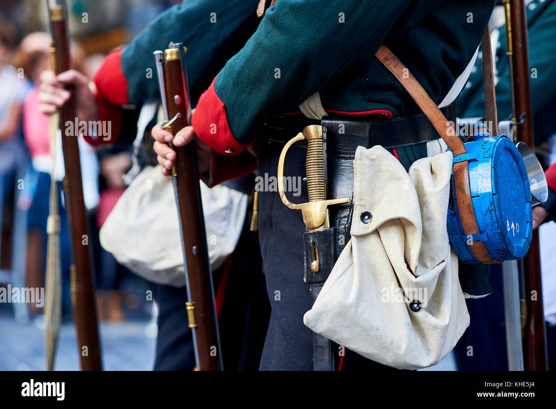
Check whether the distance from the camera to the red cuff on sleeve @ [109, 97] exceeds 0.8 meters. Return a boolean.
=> True
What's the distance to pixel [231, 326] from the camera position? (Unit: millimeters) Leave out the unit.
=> 1296
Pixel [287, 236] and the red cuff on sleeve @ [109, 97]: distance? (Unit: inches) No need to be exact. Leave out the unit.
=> 20
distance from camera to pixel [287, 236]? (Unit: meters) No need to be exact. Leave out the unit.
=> 0.98
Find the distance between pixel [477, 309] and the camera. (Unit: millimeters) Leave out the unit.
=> 1446
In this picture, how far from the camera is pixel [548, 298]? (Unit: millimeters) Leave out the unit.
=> 1374
